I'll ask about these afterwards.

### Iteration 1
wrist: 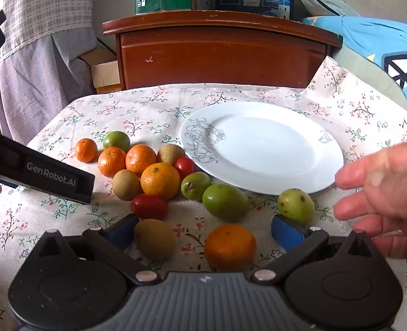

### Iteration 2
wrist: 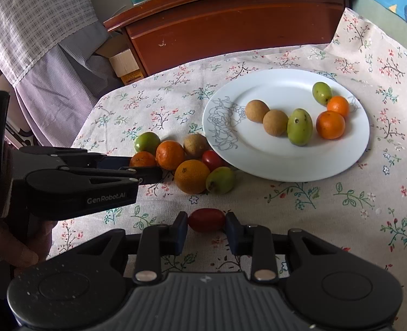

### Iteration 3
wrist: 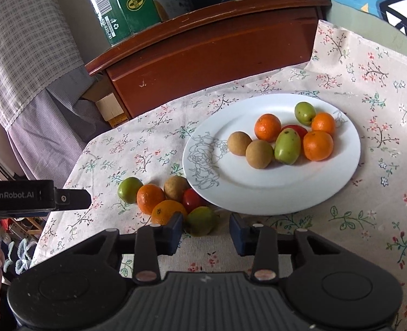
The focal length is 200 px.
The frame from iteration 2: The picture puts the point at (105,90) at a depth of 0.55 metres.
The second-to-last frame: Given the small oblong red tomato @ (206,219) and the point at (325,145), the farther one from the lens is the point at (325,145).
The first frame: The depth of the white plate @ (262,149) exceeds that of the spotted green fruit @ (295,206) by 0.10 metres.
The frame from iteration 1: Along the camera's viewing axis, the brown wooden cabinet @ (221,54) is 0.36 metres out.
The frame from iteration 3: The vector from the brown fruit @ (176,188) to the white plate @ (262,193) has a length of 0.08 metres.
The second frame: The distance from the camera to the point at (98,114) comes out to 0.38 metres.
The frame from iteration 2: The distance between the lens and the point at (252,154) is 0.20 metres.
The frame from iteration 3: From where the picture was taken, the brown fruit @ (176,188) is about 0.20 metres away.
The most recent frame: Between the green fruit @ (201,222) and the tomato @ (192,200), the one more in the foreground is the green fruit.
